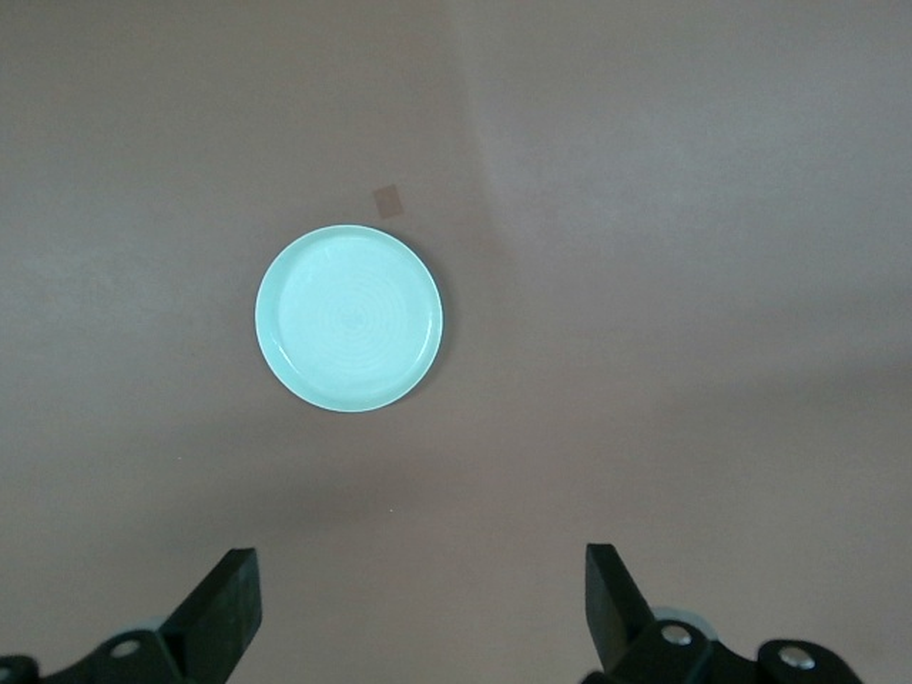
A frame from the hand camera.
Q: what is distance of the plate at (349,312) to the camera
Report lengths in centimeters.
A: 55.8 centimeters
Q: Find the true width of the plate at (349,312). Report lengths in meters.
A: 0.187 meters
